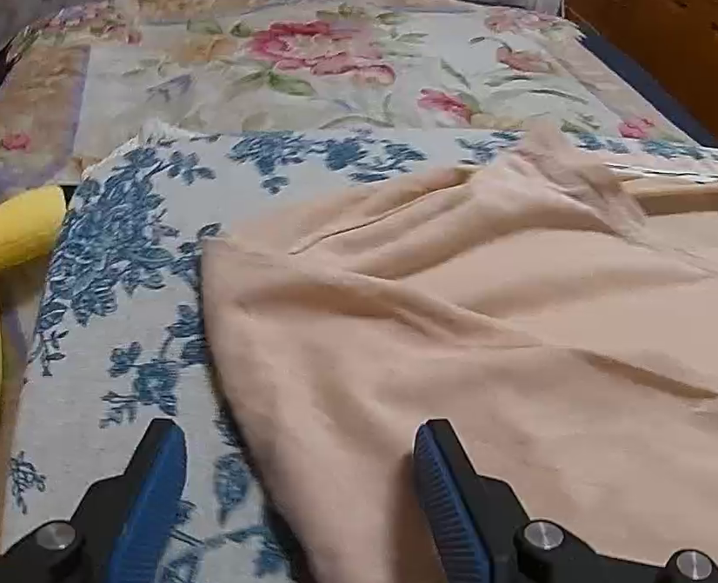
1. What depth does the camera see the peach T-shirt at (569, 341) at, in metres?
The distance between the lens and the peach T-shirt at (569, 341) is 0.169 metres.
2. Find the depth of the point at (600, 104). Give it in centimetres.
The range from the camera to the point at (600, 104) is 95.2 centimetres.
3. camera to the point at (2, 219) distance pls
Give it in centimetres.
Along the camera's viewing axis, the point at (2, 219) is 38.4 centimetres out.
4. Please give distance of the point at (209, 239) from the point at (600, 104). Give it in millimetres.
The segment joining the point at (209, 239) and the point at (600, 104) has a length of 1005 millimetres.
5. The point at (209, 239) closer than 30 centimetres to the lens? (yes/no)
Yes
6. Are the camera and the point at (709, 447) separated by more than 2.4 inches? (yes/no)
Yes
